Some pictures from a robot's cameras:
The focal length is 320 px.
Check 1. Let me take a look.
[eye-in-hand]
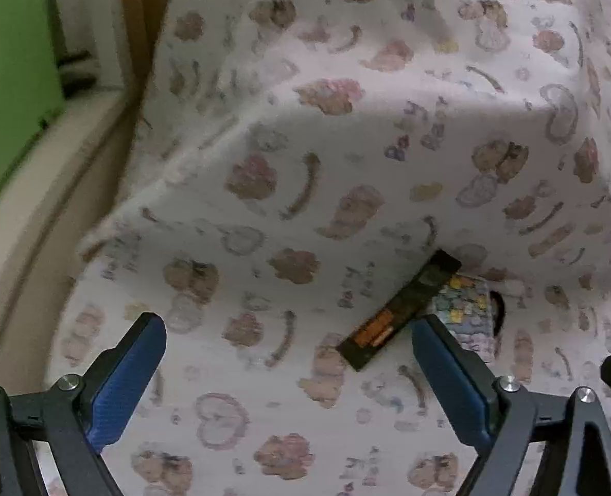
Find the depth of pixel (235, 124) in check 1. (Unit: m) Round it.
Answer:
0.14 m.
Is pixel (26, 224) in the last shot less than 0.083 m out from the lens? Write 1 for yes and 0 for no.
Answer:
0
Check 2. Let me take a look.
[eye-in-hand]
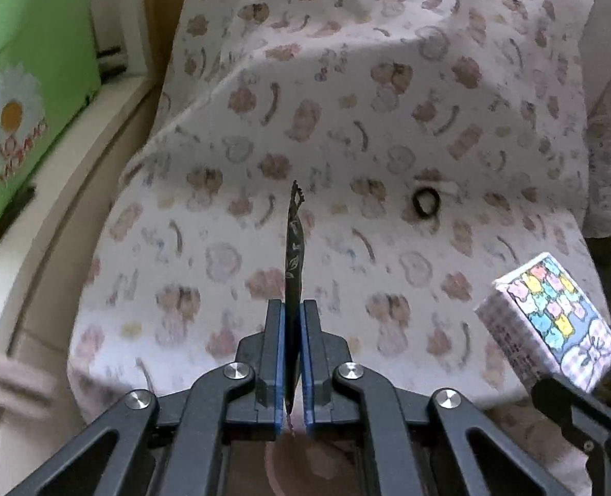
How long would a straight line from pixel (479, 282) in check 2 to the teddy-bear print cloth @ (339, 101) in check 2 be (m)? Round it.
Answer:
0.21 m.
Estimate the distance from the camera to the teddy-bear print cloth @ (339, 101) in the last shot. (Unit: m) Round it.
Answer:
0.25 m.
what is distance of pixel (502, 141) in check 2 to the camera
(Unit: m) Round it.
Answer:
0.27 m.
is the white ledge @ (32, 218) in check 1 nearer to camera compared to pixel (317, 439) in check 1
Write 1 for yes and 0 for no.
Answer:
0
